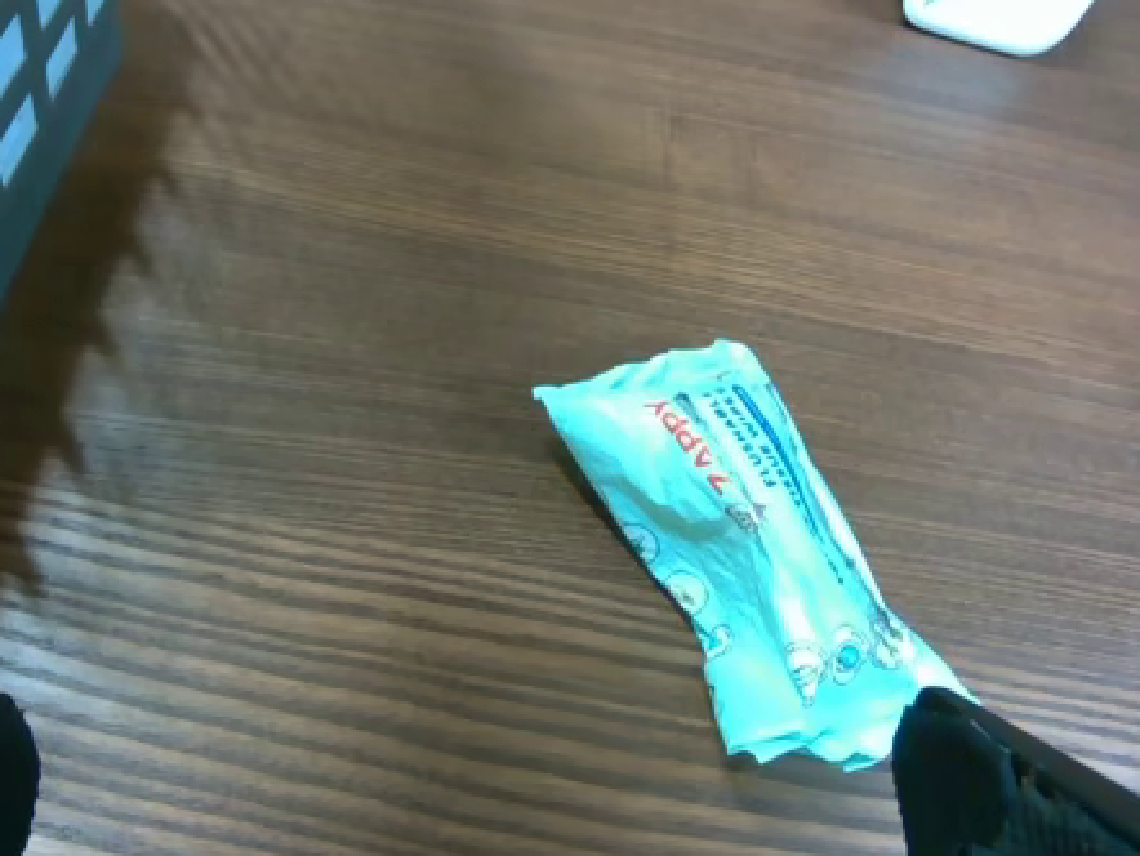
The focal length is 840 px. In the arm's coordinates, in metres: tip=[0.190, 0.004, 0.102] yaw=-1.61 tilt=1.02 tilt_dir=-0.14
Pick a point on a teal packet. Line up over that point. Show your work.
Teal packet: pixel (754, 558)
Where the gripper would land: (383, 850)
Error right in the picture: about 0.084 m
Error up in the picture: about 0.062 m
Picture right, in the arm's axes = (cos(yaw), sin(yaw)) = (cos(-1.61), sin(-1.61)) = (-0.039, -0.999)
Picture up, in the arm's axes = (-sin(yaw), cos(yaw)) = (0.999, -0.039)
Move = error right * picture right + error up * picture up = 0.084 * (-0.039, -0.999) + 0.062 * (0.999, -0.039) = (0.059, -0.086) m
New position = tip + move = (0.190, 0.004) + (0.059, -0.086) = (0.249, -0.082) m
Distance to move = sqrt(0.059^2 + (-0.086)^2) = 0.104 m
Lined up to begin with (within 0.02 m)? 0.104 >= 0.02, so no
